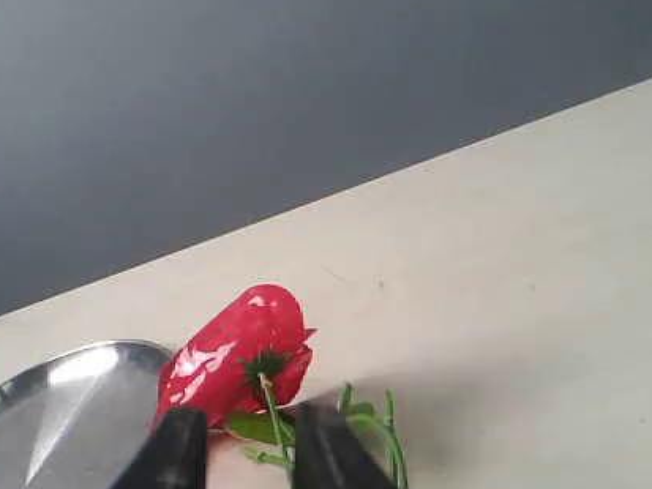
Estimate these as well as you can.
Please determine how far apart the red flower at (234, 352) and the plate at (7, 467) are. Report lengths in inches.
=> Approximately 9.7 in
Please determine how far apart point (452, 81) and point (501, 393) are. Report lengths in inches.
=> Approximately 23.4 in
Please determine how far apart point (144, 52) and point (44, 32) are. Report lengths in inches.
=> Approximately 4.6 in
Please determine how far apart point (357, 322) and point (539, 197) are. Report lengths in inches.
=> Approximately 6.3 in
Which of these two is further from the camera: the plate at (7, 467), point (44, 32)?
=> Point (44, 32)
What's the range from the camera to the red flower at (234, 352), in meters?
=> Approximately 0.384 m
